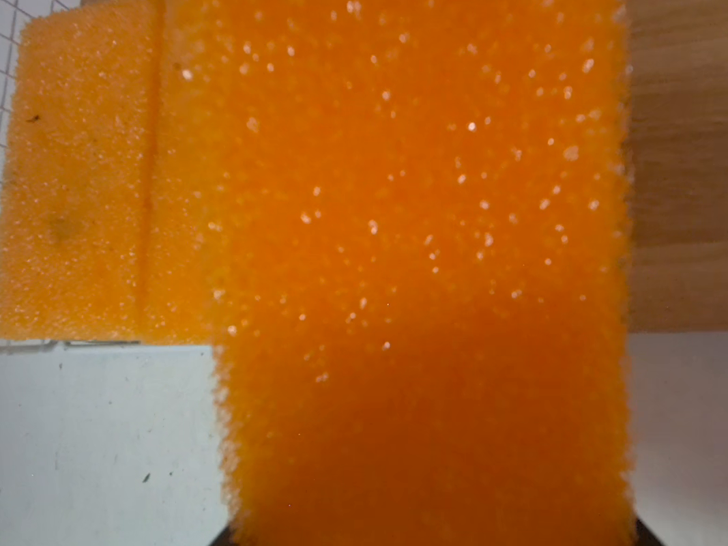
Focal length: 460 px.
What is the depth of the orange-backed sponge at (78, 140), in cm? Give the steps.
Actual size ≈ 11.4 cm
Opposite edges: (62, 338), (90, 6)
Apparent size = √((90 - 62)² + (338 - 6)²) = 333 px
Distance = focal length × actual size / apparent size = 460 × 11.4 / 333 = 15.7 cm
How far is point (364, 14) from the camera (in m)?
0.066
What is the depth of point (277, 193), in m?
0.070
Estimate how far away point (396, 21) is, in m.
0.066
